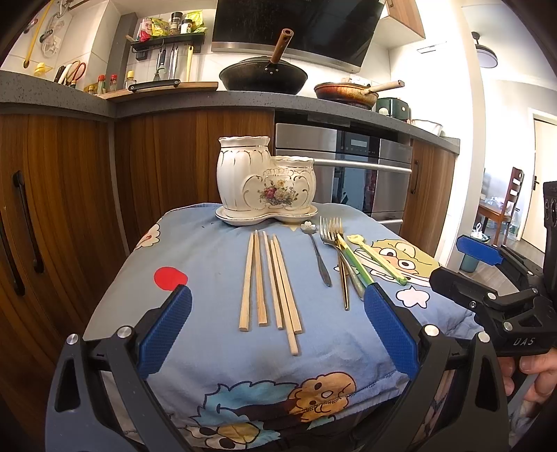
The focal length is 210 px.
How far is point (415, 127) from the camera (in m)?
0.661
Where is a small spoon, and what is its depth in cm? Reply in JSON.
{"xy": [318, 252], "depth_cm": 29.2}
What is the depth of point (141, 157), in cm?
48.5
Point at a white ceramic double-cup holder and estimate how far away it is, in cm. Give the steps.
Pixel: (266, 184)
Edge pixels: (217, 181), (316, 181)
Size in the image = 316 − 217 = 99 px
Physical size ≈ 17.0 cm
Depth = focal length × physical size ÷ size in the image = 210 × 17.0 ÷ 99 = 36.1 cm
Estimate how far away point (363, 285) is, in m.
0.214
